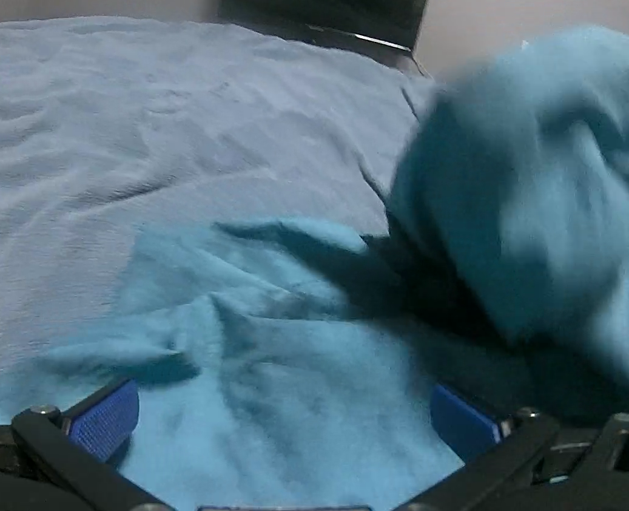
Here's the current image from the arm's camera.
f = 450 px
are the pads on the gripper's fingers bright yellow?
no, the pads on the gripper's fingers are blue.

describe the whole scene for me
a gripper with two dark fingers is open over some crumpled teal fabric. the fabric lies on a soft, pale grey-blue cover, and a blurry bunch of teal cloth is raised on the right. something dark sits at the top of the view in front of a plain beige background.

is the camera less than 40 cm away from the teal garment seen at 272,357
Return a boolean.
True

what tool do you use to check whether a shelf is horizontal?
a spirit level

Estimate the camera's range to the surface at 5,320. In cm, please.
The surface at 5,320 is at a depth of 19.6 cm.

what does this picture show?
it shows an open gripper above wrinkled teal cloth on a pale grey-blue, blanket-like surface.

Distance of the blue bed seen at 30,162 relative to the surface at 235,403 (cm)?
The straight-line distance between the surface at 235,403 and the blue bed seen at 30,162 is 29.7 cm.

